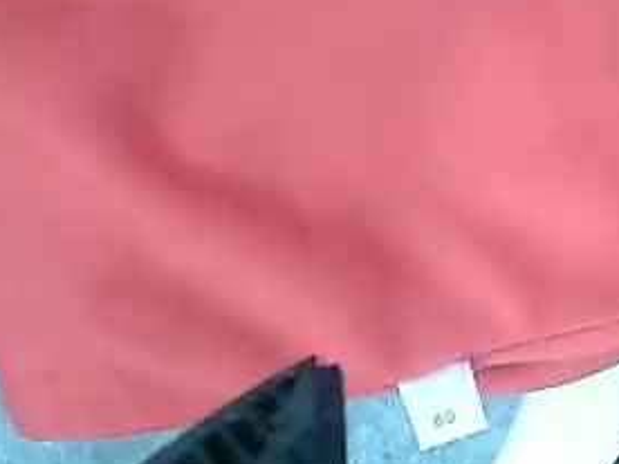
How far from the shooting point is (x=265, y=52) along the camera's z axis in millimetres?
215

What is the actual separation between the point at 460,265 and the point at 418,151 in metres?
0.027

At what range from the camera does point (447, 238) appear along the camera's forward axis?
220 millimetres

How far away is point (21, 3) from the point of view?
0.216m

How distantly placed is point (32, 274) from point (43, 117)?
35 mm

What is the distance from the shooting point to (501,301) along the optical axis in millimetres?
221

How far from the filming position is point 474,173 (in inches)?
8.52

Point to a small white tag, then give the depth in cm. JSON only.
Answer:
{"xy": [440, 402], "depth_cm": 23.3}

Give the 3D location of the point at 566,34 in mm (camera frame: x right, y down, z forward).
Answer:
(54, -41, 209)

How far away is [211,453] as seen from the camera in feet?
0.370

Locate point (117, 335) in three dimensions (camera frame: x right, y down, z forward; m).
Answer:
(-0.042, 0.023, 0.228)

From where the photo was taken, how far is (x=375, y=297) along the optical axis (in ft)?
0.733

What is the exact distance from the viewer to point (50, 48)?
0.215m

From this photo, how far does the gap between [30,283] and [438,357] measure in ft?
0.297

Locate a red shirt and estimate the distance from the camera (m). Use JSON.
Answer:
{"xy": [308, 16], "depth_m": 0.212}

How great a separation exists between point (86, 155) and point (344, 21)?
6.0cm
